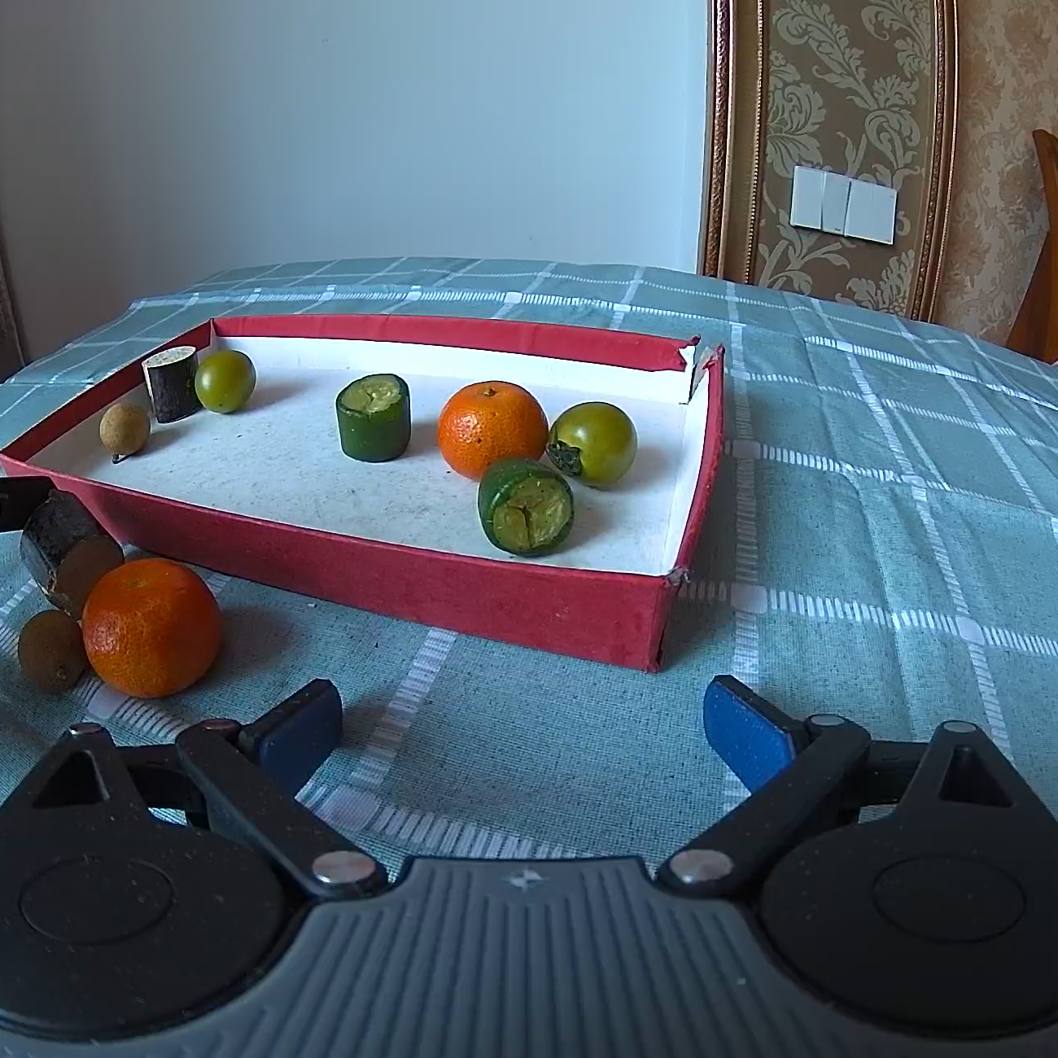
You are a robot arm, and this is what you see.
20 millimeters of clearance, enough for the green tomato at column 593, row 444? nope
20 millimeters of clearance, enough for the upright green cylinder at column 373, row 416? nope
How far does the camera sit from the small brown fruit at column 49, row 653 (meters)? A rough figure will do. 0.14
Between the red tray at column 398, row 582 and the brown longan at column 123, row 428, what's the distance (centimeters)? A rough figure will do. 20
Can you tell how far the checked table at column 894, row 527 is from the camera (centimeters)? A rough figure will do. 22
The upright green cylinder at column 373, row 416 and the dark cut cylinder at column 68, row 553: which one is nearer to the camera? dark cut cylinder
